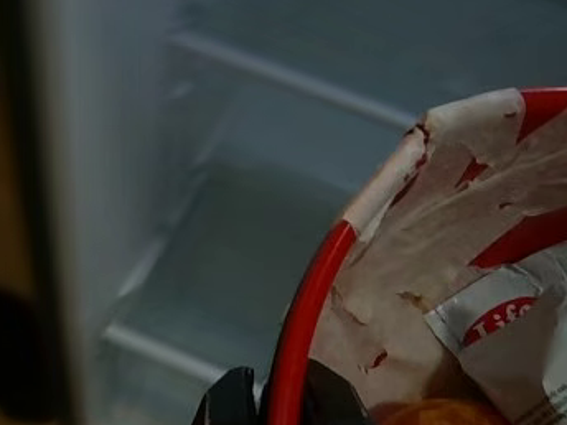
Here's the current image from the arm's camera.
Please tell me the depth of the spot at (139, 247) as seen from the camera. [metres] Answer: 0.514m
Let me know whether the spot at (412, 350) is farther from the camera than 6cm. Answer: Yes
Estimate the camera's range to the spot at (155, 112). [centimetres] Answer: 43.6cm
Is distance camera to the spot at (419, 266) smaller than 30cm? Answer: Yes
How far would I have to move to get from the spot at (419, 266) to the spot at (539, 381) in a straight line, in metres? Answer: 0.031m
